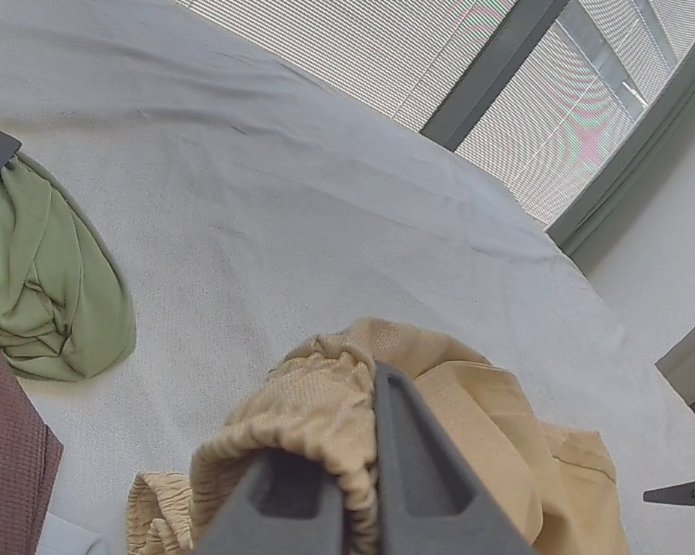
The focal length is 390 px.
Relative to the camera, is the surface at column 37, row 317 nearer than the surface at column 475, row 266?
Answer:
yes
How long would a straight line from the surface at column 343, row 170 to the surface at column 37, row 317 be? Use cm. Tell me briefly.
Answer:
That's roughly 52.2 cm.
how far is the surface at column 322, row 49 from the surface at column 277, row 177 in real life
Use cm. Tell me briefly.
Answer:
Estimated: 86.5 cm.
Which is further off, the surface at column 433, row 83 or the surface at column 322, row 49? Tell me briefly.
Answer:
The surface at column 433, row 83 lies farther out.
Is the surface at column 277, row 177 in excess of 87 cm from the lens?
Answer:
no
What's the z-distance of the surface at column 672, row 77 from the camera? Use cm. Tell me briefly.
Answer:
Approximately 138.0 cm.
